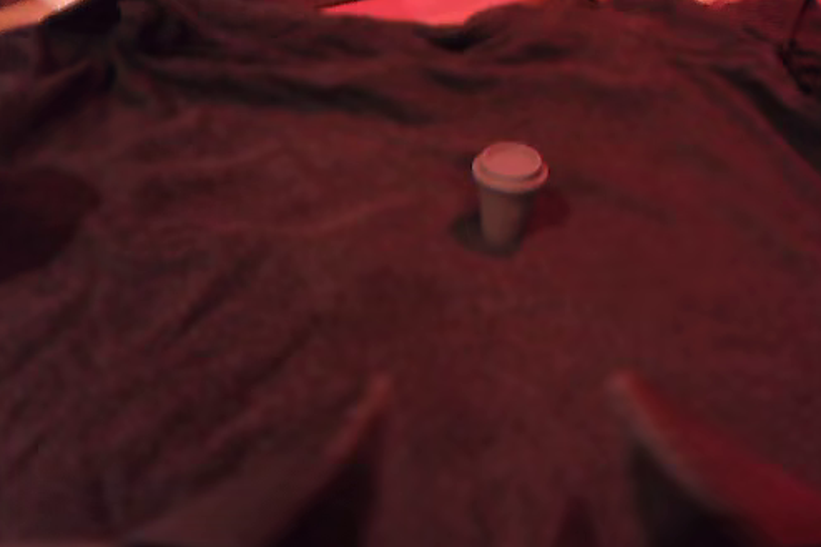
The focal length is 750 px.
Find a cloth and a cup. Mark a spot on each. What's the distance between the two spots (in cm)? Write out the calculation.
Cloth: pixel (221, 187), depth ≈ 38.5 cm
Cup: pixel (509, 170), depth ≈ 35.0 cm
Gap across the image ≈ 14.6 cm
Depth gap = 38.5 − 35.0 = 3.5 cm
Total distance = √(gap across the image² + depth gap²) = √(14.6² + 3.5²) = 15.0 cm
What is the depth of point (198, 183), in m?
0.386
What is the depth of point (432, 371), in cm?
29.3
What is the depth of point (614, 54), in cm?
48.4
